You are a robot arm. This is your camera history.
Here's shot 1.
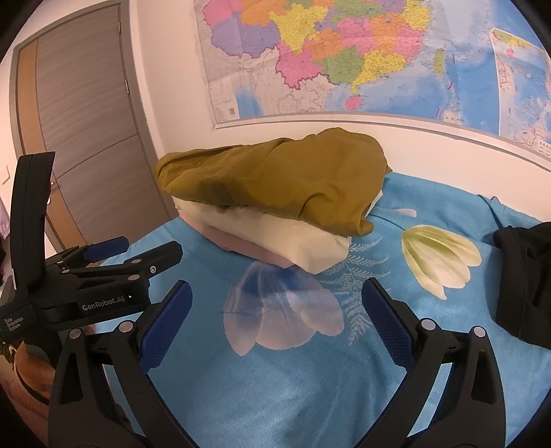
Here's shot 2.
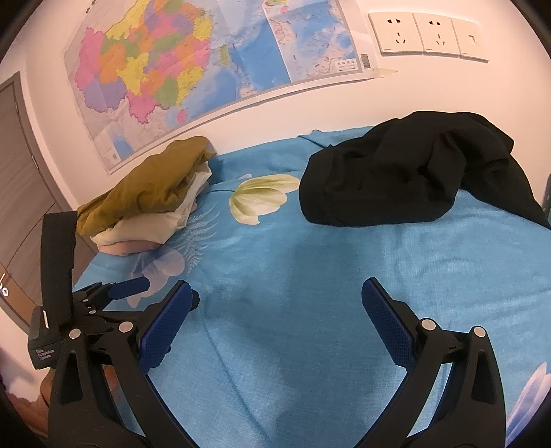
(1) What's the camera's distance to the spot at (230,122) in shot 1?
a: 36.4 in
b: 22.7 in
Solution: b: 22.7 in
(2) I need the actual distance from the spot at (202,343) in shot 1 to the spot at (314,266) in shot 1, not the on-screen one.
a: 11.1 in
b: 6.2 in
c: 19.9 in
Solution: b: 6.2 in
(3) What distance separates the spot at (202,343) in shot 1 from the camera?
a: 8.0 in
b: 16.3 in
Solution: a: 8.0 in
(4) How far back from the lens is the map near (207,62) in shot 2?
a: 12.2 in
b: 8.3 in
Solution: a: 12.2 in
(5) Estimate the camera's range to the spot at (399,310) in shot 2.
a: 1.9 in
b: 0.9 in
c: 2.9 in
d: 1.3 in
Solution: c: 2.9 in
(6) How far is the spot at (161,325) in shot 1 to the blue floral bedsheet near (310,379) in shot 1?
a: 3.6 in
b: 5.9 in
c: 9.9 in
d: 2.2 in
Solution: b: 5.9 in
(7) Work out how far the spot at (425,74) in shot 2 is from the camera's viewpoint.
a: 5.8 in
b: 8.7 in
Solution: b: 8.7 in
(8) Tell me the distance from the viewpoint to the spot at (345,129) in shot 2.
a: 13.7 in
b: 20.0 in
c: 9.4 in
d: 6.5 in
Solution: a: 13.7 in
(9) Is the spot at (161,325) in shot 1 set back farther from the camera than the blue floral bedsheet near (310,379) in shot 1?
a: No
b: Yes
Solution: a: No
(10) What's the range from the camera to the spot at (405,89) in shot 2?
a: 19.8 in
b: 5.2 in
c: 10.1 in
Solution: c: 10.1 in
